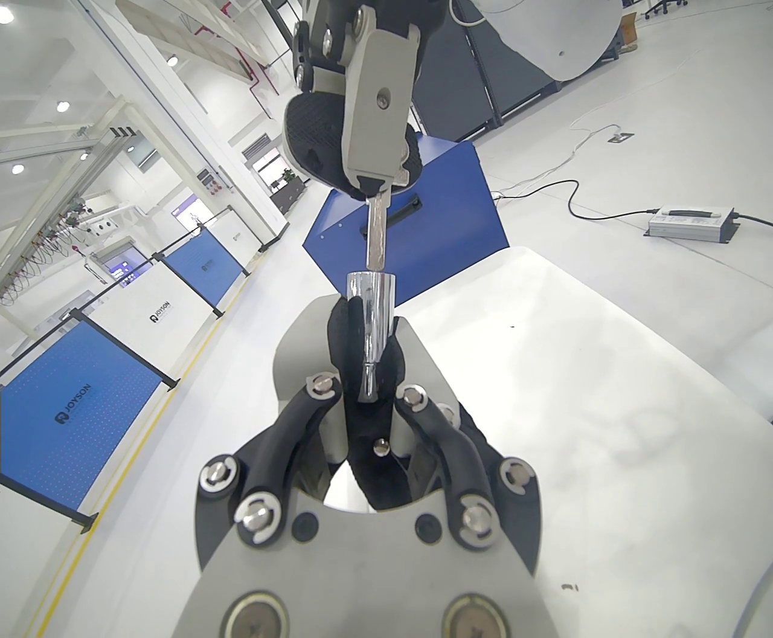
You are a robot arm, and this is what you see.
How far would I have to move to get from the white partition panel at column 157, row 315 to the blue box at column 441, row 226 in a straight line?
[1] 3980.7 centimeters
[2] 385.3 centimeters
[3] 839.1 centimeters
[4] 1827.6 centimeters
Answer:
[2]
